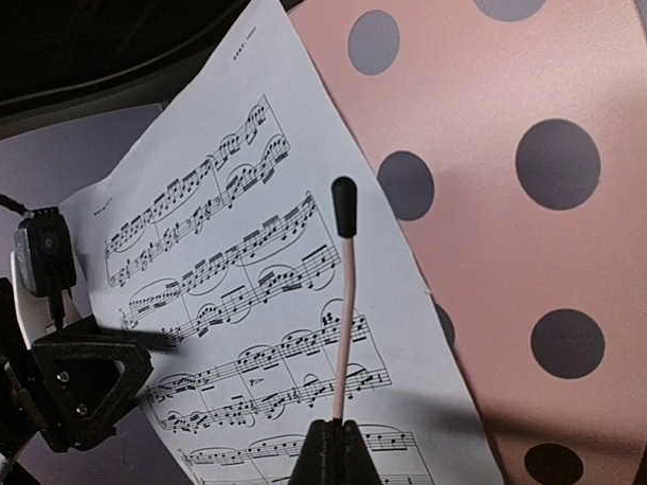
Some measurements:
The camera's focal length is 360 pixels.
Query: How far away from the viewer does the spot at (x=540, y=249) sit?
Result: About 7.5 cm
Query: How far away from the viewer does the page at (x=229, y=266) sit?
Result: About 15.0 cm
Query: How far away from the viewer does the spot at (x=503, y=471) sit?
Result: About 9.1 cm
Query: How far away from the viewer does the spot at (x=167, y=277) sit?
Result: About 17.0 cm
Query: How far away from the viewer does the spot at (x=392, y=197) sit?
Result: About 10.5 cm
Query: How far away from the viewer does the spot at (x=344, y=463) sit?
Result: About 6.9 cm
